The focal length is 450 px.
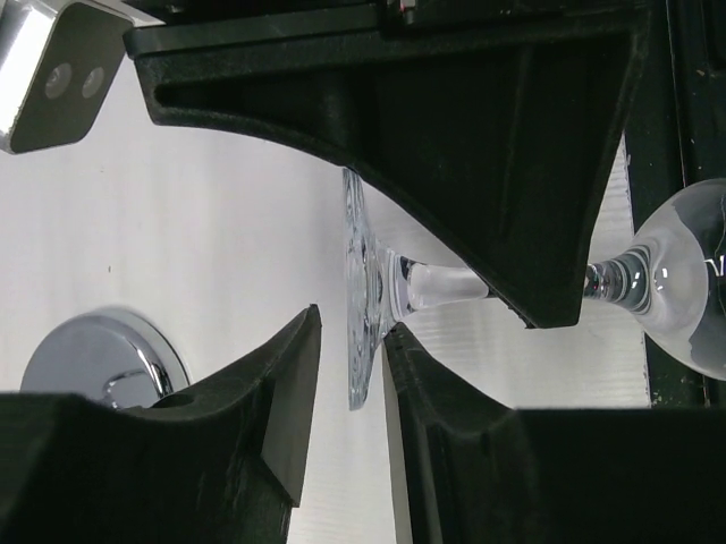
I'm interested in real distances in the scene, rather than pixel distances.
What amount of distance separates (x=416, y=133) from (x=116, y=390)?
29.4cm

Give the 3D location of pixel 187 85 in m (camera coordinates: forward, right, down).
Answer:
(0.082, -0.033, -0.036)

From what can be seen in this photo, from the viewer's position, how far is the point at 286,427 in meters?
0.104

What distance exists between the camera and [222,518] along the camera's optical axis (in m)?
0.065

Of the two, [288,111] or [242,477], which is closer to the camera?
[242,477]

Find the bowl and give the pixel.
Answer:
(692, 283)

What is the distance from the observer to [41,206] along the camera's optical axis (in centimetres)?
35.3

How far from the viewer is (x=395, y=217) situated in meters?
0.267

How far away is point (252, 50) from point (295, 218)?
0.679 ft

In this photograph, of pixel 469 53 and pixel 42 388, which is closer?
pixel 469 53

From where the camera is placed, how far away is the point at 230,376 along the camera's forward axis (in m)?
0.095

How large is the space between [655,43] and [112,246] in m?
0.368

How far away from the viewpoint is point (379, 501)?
26.4 centimetres

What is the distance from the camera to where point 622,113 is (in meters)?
0.096

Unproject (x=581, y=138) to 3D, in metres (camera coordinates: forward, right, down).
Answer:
(0.102, 0.050, -0.032)

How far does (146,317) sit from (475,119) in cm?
29.4

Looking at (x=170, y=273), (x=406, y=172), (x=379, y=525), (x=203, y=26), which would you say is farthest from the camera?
(x=170, y=273)

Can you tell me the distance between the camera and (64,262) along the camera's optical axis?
0.344m
